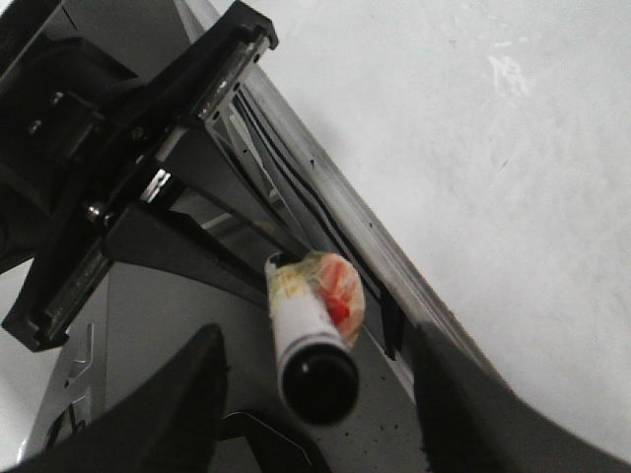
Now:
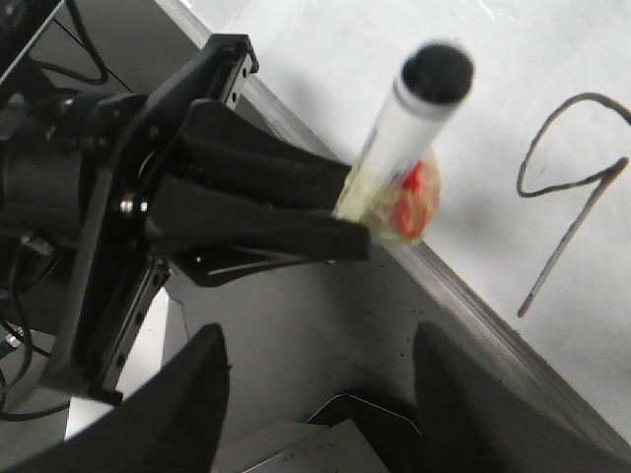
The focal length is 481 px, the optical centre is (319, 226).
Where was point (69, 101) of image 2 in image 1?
moved
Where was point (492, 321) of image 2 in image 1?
[430, 303]
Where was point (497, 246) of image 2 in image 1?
[450, 232]
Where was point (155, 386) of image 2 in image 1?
on the gripper
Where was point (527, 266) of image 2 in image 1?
[474, 252]
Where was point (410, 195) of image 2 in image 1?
moved
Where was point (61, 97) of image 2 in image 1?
moved
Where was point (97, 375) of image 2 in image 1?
moved
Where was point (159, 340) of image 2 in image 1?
hidden
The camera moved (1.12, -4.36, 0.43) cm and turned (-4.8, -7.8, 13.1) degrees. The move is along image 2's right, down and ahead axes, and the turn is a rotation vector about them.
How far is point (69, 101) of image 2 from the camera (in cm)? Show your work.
Match in image 1: it moved, so can't triangulate
Depth ~ 17.4 cm
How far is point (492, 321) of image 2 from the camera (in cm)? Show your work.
Match in image 1: (430, 303)
Lens distortion: small
With the camera's turn undone = (430, 303) rotated by (4.8, 7.8, -13.1) degrees = (511, 229)
Parallax in y = 229 - 321 = -92 px
Pixels from centre = 229 - 226 = 3 px
Depth = (focal length * move down - pixels from centre * move ahead) / parallax = (481 * (-4.36) - 3 * 0.43) / (-92) = (-2097.16 - 1.29) / (-92) = -2098.45 / (-92) = 22.8 cm
